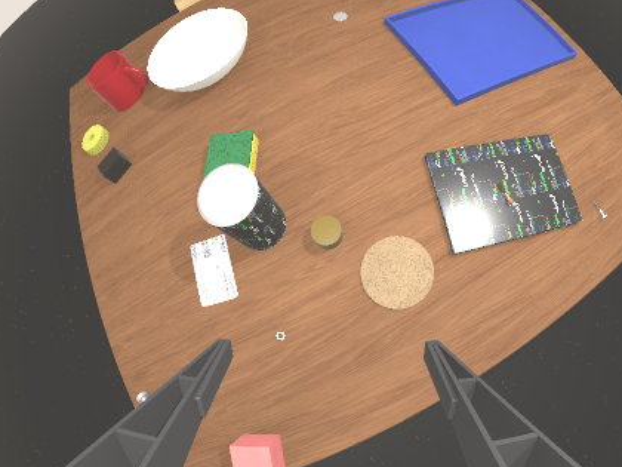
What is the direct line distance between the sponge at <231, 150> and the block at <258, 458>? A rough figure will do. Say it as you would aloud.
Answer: Fifteen inches
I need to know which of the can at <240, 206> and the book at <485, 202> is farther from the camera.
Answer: The book
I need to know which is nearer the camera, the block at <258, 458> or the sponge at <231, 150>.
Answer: The block
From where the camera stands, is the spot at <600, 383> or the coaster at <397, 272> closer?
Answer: The coaster at <397, 272>
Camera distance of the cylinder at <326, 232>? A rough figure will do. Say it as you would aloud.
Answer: Sixteen inches
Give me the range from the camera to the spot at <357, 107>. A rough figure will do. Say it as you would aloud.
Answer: Eighteen inches
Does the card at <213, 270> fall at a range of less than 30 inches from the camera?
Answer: Yes
